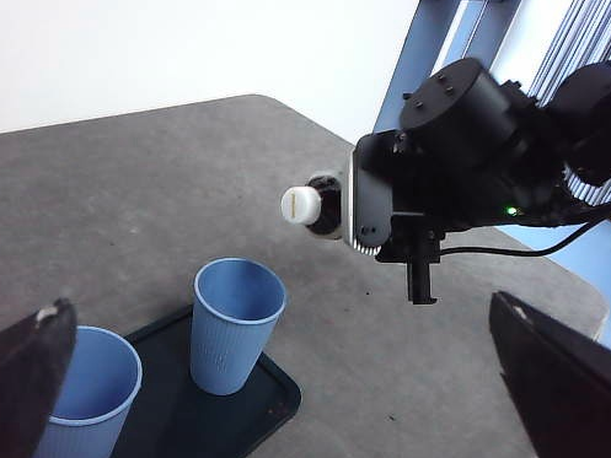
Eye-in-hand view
<question>Going 760 millimetres along the direction the fingers point: short of the blue cup @ [241, 296] still?
A: Yes
B: No</question>
<answer>B</answer>
<question>For the blue cup @ [241, 296], what's the left/right correction for the gripper?
A: 43 millimetres to the left
B: 43 millimetres to the right</question>
<answer>A</answer>
